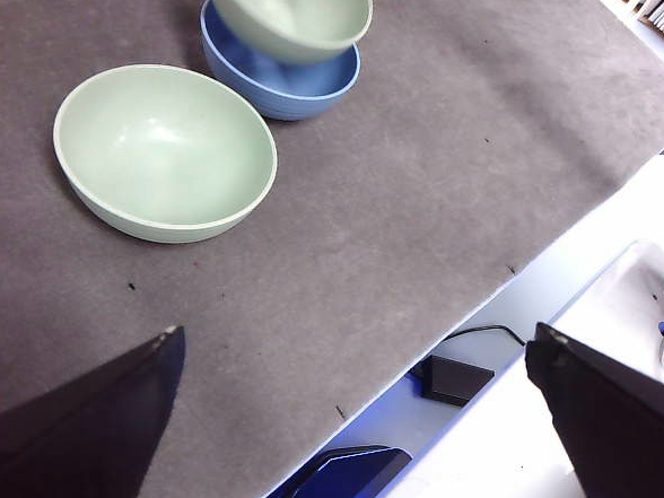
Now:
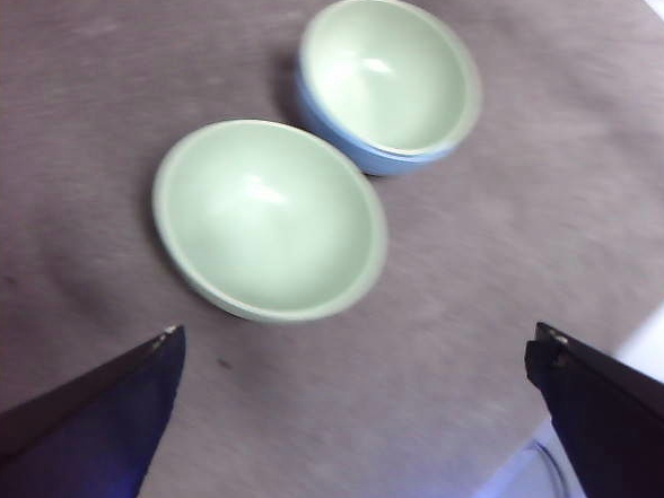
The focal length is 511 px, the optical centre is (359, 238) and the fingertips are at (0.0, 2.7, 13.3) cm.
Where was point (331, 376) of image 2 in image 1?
[238, 294]
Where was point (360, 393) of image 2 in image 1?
[267, 307]
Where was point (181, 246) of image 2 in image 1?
[82, 180]
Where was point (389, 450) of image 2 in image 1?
[295, 352]
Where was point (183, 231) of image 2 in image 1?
[85, 167]
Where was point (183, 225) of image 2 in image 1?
[85, 161]
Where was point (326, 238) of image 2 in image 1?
[230, 172]
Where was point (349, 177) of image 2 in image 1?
[248, 114]
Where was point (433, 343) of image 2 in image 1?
[339, 264]
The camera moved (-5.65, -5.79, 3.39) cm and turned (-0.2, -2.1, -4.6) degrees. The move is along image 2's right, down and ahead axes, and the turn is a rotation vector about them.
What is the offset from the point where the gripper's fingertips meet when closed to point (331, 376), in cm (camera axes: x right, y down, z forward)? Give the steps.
In image 1: (238, 294)
Lens distortion: small
Corrected for the turn = (238, 294) rotated by (0.2, 2.1, 4.6) degrees = (254, 283)
Parallax in y = 283 - 376 = -93 px
Pixels from centre = 283 - 238 = 45 px
Depth = (focal length × move down - pixels from centre × move ahead) / parallax = (511 × (-5.79) - 45 × 3.39) / (-93) = (-2958.69 - 152.55) / (-93) = -3111.24 / (-93) = 33.5 cm
Right of the camera = (x - centre x) × depth / focal length = (331 - 359) × 33.5 / 511 = -1.8 cm
Down from the camera = (y - centre y) × depth / focal length = (376 - 238) × 33.5 / 511 = 9.0 cm
From the fingertips = (right, down, depth) - fingertips = (-1.8, 9.0, 33.5) - (0.0, 2.7, 13.3) = (-1.8, 6.3, 20.2) cm
Between the fingers? no
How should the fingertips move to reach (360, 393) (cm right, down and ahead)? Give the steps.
In image 1: (267, 307)
Lens distortion: small
Corrected for the turn = (267, 307) rotated by (0.2, 2.1, 4.6) degrees = (281, 298)
Parallax in y = 298 - 393 = -95 px
Pixels from centre = 298 - 238 = 60 px
Depth = (focal length × move down - pixels from centre × move ahead) / parallax = (511 × (-5.79) - 60 × 3.39) / (-95) = (-2958.69 - 203.4) / (-95) = -3162.09 / (-95) = 33.3 cm
Right of the camera = (x - centre x) × depth / focal length = (360 - 359) × 33.3 / 511 = 0.1 cm
Down from the camera = (y - centre y) × depth / focal length = (393 - 238) × 33.3 / 511 = 10.1 cm
From the fingertips = (right, down, depth) - fingertips = (0.1, 10.1, 33.3) - (0.0, 2.7, 13.3) = (0.1, 7.4, 20.0) cm
Between the fingers? no
